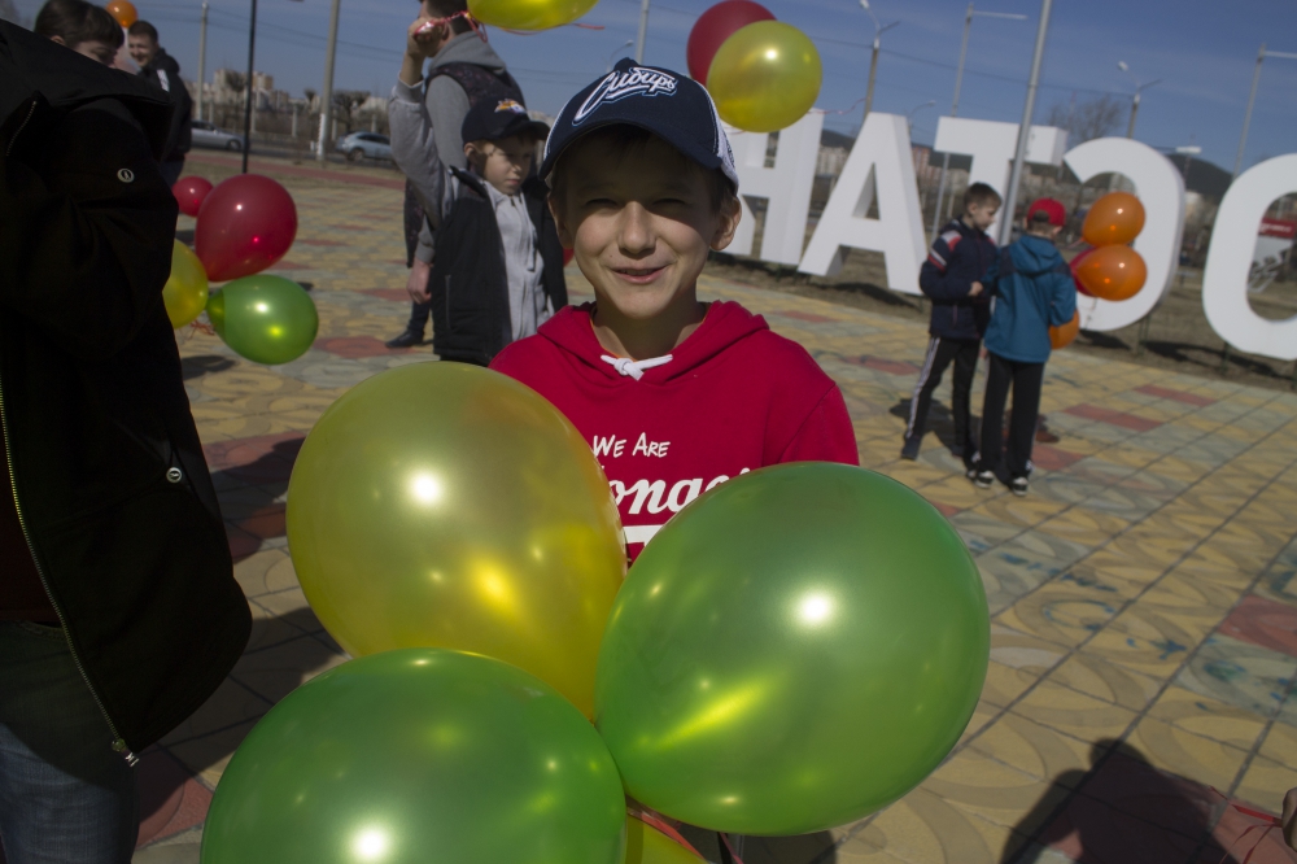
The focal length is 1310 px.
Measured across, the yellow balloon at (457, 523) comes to 27.5 centimetres.
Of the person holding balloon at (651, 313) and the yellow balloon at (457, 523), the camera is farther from the person holding balloon.
